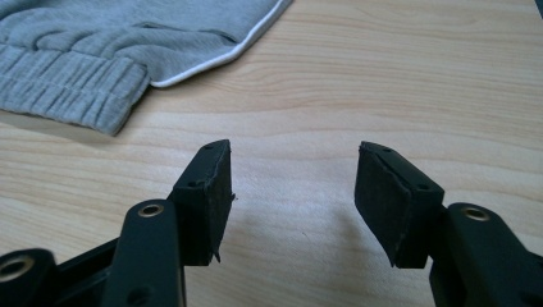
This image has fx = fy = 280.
From the viewpoint of this photo, pixel <217, 285> is 4 inches away.
The camera sees pixel <392, 23> at a depth of 7 inches.
Pixel <310, 216> is at a depth of 5 inches.
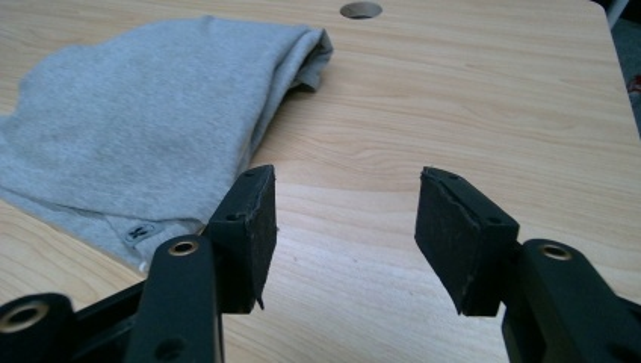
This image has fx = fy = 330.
From the viewpoint of this photo, pixel <384, 168> is 9 inches away.
The camera sees pixel <349, 167> at a depth of 9 inches.
Pixel <266, 130> is at a depth of 10 inches.
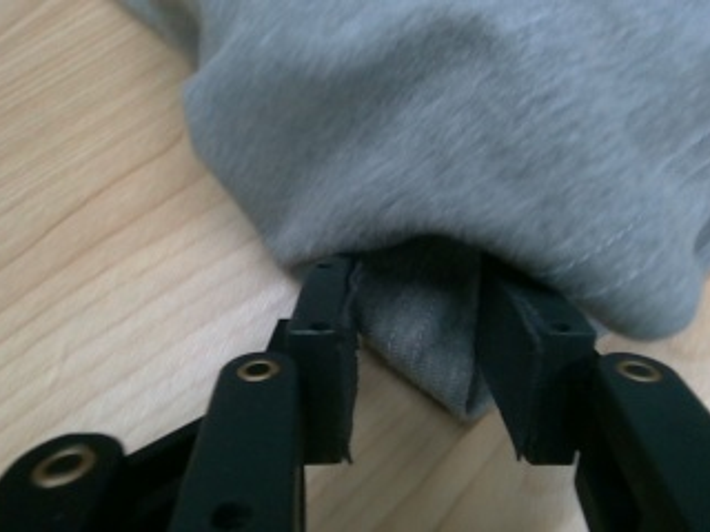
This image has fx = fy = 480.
From the viewpoint of this photo, pixel <700, 240> is 4 inches away.
The camera sees pixel <61, 167> at a depth of 6 inches.
Pixel <535, 182> is at a depth of 3 inches.
